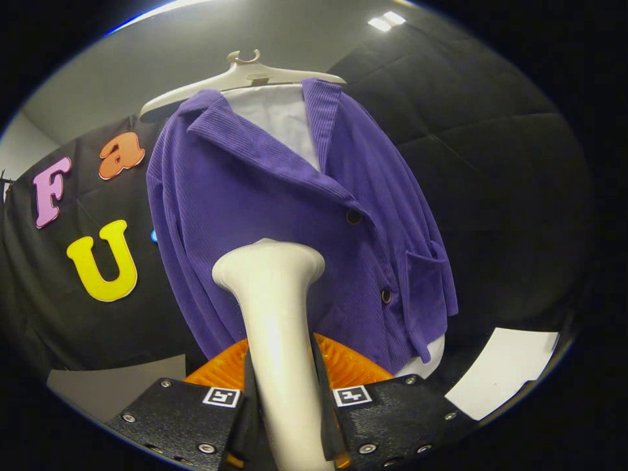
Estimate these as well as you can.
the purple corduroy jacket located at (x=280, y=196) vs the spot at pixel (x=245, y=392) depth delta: 16.2 cm
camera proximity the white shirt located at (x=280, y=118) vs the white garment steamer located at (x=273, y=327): the white garment steamer
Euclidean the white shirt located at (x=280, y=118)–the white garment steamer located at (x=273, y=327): 28.1 cm
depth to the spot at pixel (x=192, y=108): 18.1 cm
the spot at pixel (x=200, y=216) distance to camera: 19.3 cm
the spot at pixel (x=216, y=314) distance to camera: 19.6 cm
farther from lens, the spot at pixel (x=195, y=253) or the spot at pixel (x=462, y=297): the spot at pixel (x=462, y=297)
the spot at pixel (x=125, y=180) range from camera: 56.4 cm
